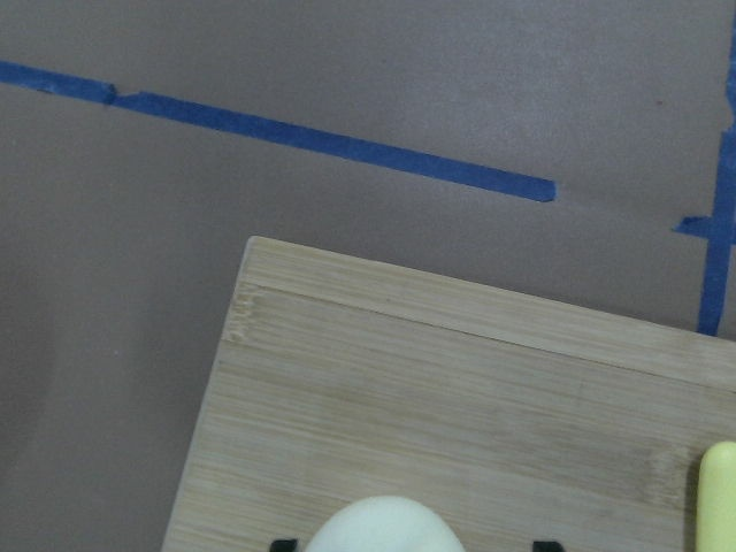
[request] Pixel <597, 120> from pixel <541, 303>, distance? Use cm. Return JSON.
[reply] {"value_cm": 8.8}
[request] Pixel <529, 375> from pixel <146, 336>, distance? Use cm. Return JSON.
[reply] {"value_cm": 15.0}
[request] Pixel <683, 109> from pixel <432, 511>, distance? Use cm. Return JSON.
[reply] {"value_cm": 19.7}
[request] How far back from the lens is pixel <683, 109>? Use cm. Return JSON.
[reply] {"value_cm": 23.0}
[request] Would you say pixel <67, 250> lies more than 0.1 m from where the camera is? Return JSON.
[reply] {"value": true}
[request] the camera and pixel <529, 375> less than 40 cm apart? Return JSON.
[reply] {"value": true}
